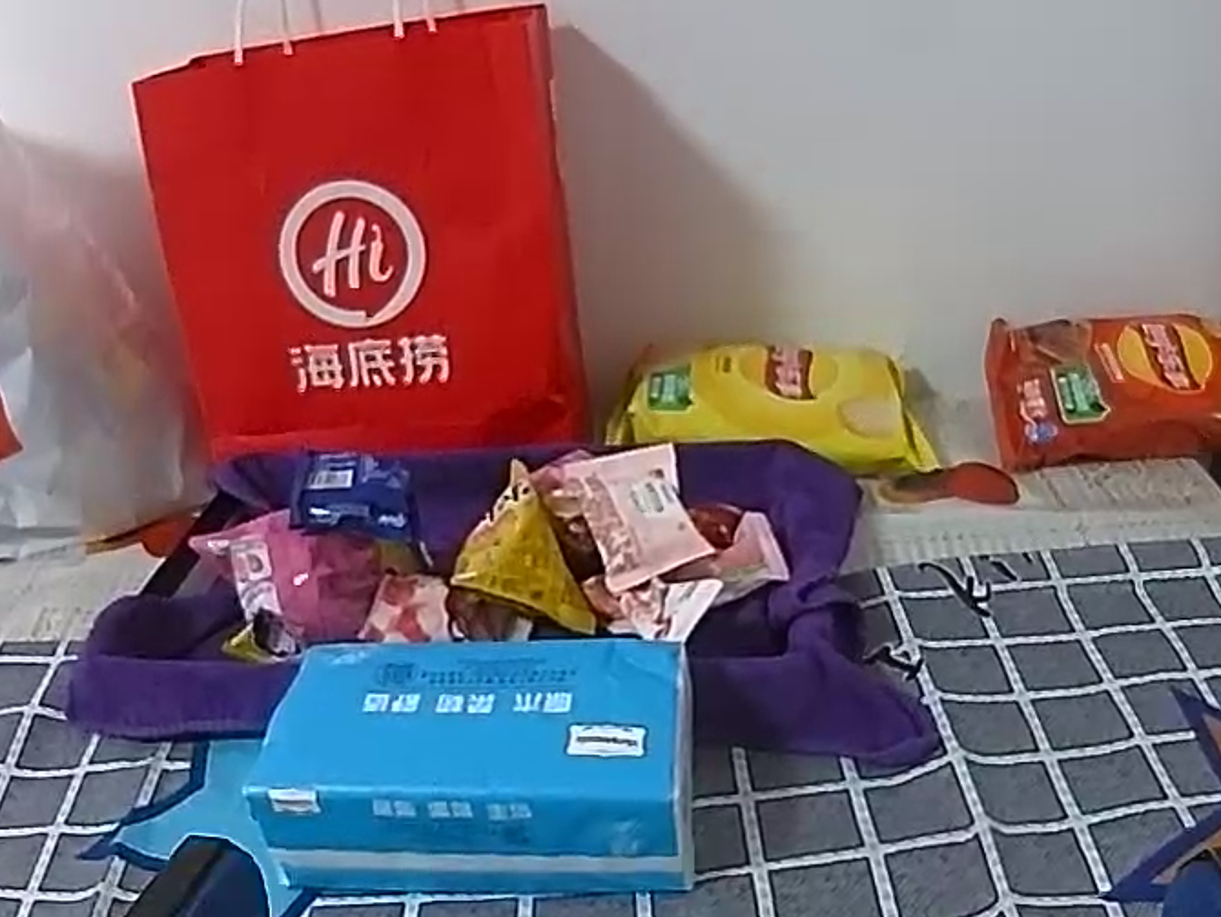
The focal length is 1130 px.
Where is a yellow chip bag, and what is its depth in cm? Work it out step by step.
Pixel: (769, 401)
Opposite edges: (629, 380), (923, 422)
Span in pixels = √((923 - 629)² + (422 - 380)²) = 297 px
Actual span ≈ 17.6 cm
Depth = focal length · actual span / span in pixels = 1130 · 17.6 / 297 = 67.0 cm
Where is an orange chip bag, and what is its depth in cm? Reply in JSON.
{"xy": [1134, 392], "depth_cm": 66.4}
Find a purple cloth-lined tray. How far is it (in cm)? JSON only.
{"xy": [806, 684], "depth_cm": 44.7}
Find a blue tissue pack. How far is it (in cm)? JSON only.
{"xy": [487, 766], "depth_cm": 37.2}
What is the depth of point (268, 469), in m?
0.627
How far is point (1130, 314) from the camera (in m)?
0.734
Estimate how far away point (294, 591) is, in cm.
46.2
